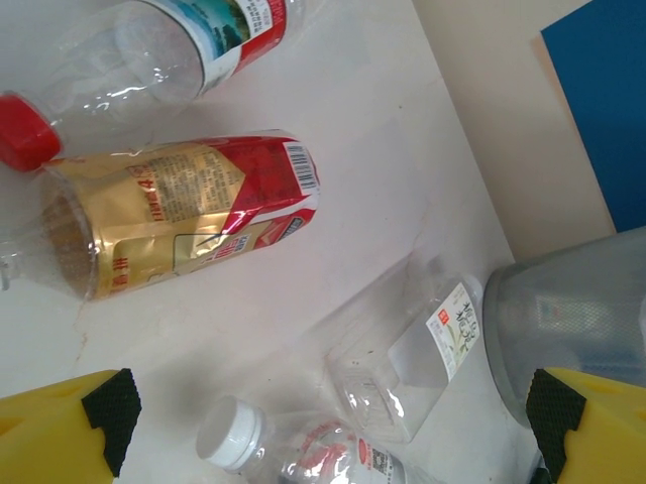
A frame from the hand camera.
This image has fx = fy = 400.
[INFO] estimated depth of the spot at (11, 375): 6.9 inches
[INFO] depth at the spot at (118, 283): 6.8 inches
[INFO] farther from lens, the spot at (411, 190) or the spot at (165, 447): the spot at (411, 190)
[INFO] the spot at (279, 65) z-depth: 13.7 inches
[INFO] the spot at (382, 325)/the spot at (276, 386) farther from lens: the spot at (382, 325)
